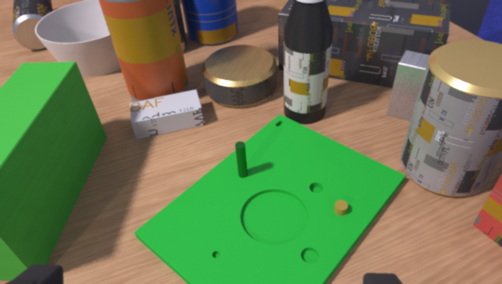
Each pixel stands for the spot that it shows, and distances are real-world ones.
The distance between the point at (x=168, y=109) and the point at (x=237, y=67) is 90 mm.
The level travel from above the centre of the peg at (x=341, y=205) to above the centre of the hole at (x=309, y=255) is 49 mm.
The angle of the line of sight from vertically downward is 47 deg.
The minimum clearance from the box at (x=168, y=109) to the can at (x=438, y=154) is 198 mm.
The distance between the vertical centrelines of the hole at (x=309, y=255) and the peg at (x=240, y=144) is 97 mm.
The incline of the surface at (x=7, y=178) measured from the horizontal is 90 deg.
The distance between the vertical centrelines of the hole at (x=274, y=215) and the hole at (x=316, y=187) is 46 mm.
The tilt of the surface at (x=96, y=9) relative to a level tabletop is 76 deg.
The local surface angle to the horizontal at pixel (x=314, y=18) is 71 deg.
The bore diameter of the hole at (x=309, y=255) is 13 mm.
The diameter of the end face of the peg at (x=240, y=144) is 8 mm.
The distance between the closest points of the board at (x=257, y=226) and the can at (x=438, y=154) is 4 mm.
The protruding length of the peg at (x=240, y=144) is 37 mm.
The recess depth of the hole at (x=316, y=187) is 6 mm.
